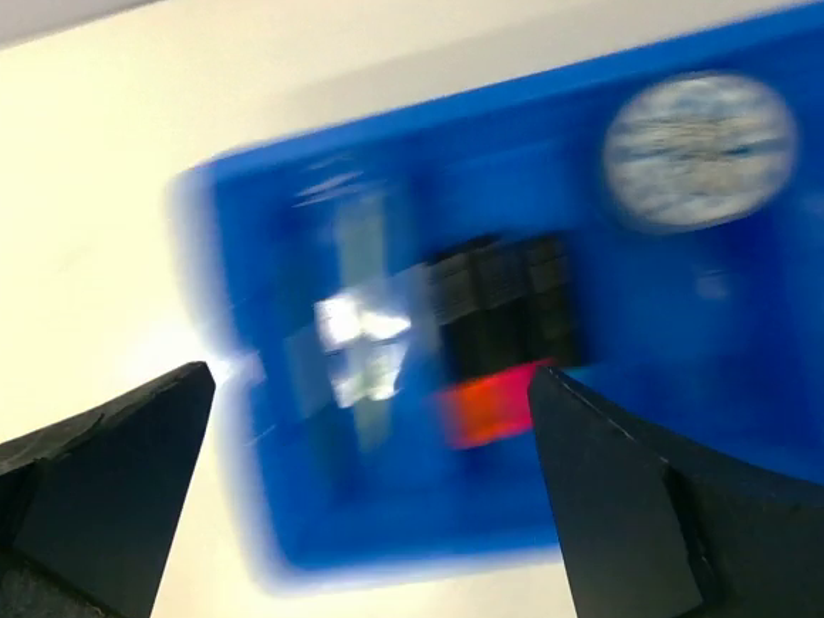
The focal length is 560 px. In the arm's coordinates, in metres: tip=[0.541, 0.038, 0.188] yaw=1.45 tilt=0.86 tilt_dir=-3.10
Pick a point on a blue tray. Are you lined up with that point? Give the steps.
Blue tray: at (728, 367)
Going straight down, the gripper lands at: (434, 334)
Offset right in the image ≈ 0.151 m
Offset up in the image ≈ -0.016 m
Image right, in the arm's axes = (cos(yaw), sin(yaw)) = (cos(1.45), sin(1.45)) = (0.121, 0.993)
Image up, in the arm's axes = (-sin(yaw), cos(yaw)) = (-0.993, 0.121)
Move = offset right * image right + offset up * image up = 0.151 * (0.121, 0.993) + (-0.016) * (-0.993, 0.121) = (0.034, 0.148) m
New position = tip + move = (0.541, 0.038) + (0.034, 0.148) = (0.575, 0.186) m
Distance to move = sqrt(0.034^2 + 0.148^2) = 0.152 m
Lined up (within 0.02 m)? 0.152 >= 0.02, so no
